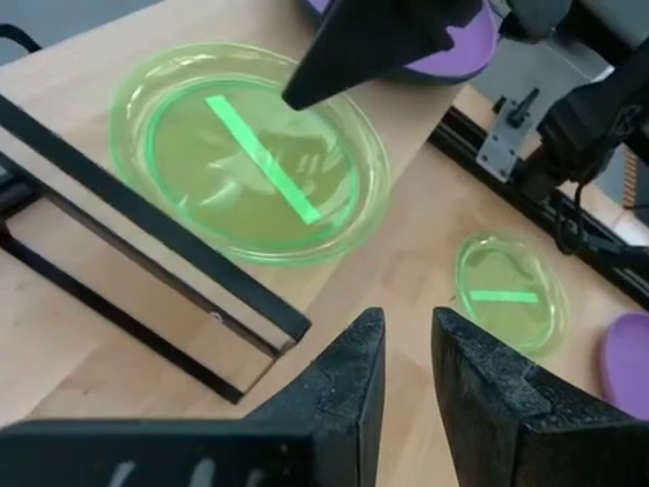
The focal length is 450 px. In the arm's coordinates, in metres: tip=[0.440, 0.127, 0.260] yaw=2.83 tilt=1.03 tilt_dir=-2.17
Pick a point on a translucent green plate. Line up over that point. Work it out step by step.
Translucent green plate: at (265, 173)
Where the gripper would land: (229, 482)
Gap right in the image ≈ -0.032 m (as if seen from straight overhead; perspective puts the point's pixel right of the landing spot)
Gap up in the image ≈ 0.139 m
Image right, in the arm's axes = (cos(yaw), sin(yaw)) = (cos(2.83), sin(2.83)) = (-0.952, 0.307)
Image up, in the arm's axes = (-sin(yaw), cos(yaw)) = (-0.307, -0.952)
Move = gap right × image right + gap up × image up = -0.032 × (-0.952, 0.307) + 0.139 × (-0.307, -0.952) = (-0.012, -0.142) m
Target = tip + move = (0.440, 0.127) + (-0.012, -0.142) = (0.428, -0.015) m
Distance to move = √((-0.012)² + (-0.142)²) = 0.143 m
Lined up to begin with (within 0.02 m)? 0.143 ≥ 0.02, so no
